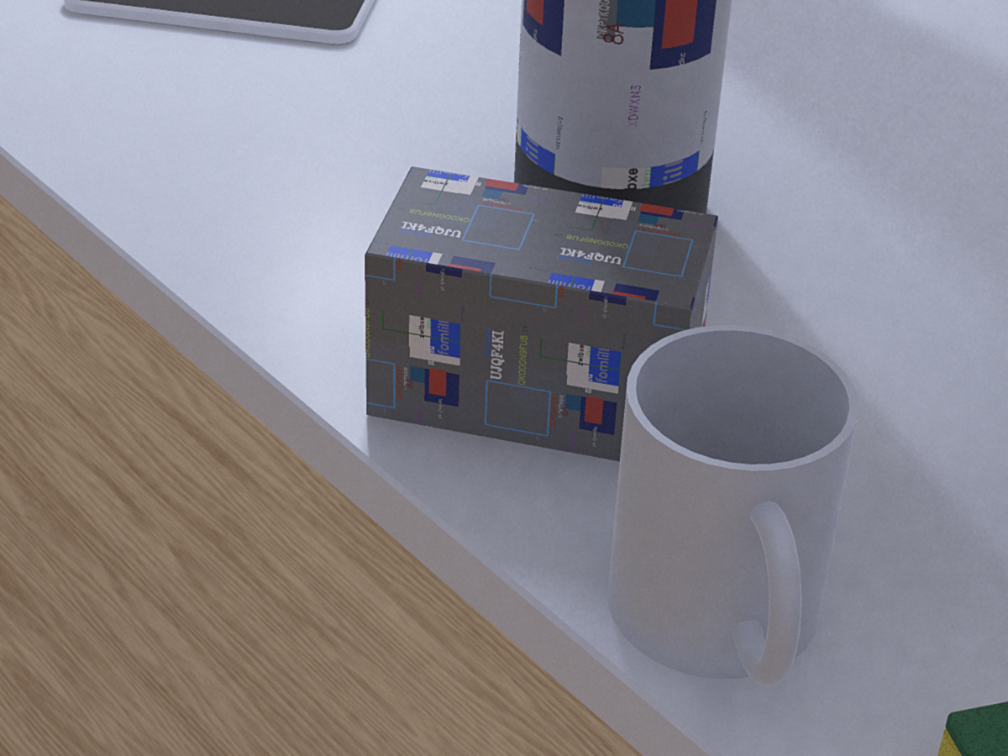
Which of the surface at (668, 169) and the surface at (695, 343) is the camera farther from? That would be the surface at (668, 169).
Let me check the distance from the box at pixel (524, 307) to the surface at (996, 106). In centimeters, please. No need to be exact. Straight line: 37 cm.
Work out whether the surface at (778, 493) or the box at pixel (524, 307) is the more distant one. The box at pixel (524, 307) is deeper.
